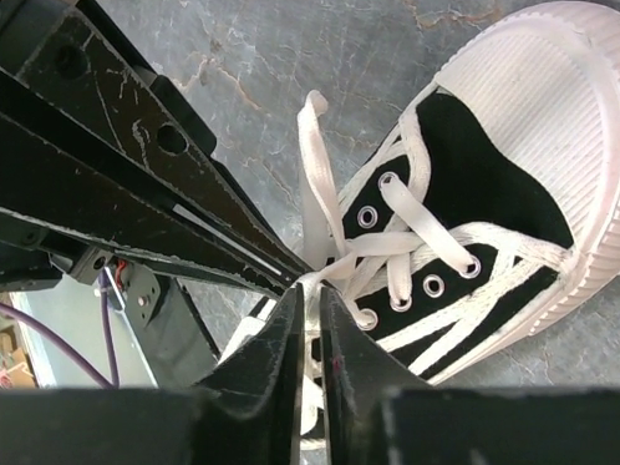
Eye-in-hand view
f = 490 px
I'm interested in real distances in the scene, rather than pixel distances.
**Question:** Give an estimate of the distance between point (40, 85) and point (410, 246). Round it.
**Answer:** Roughly 5 inches in a straight line.

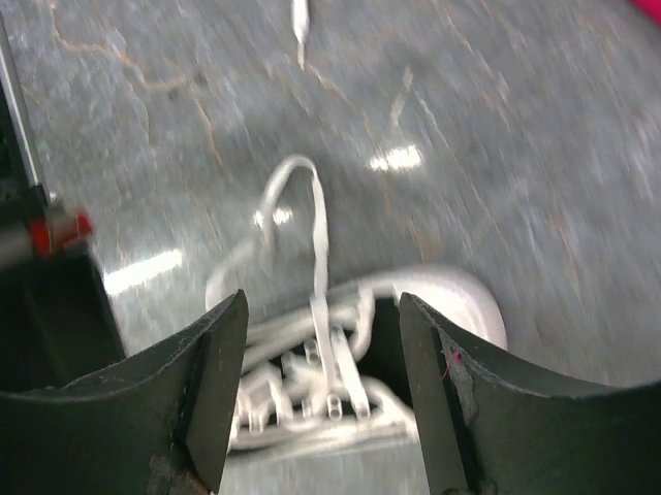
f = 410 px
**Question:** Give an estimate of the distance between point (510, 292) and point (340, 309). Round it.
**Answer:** Roughly 4 inches in a straight line.

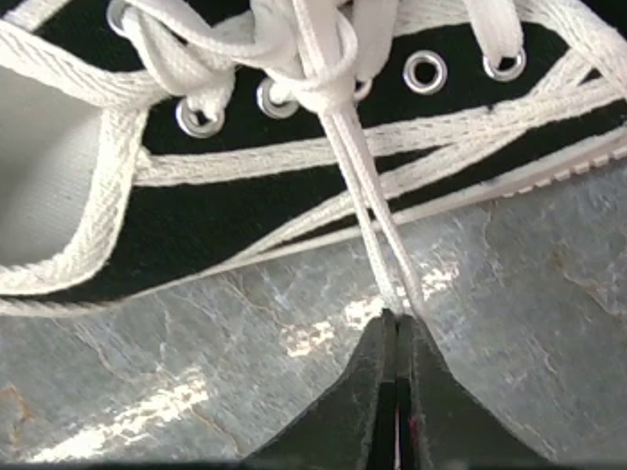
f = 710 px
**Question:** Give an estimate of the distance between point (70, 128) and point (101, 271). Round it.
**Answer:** Roughly 2 inches in a straight line.

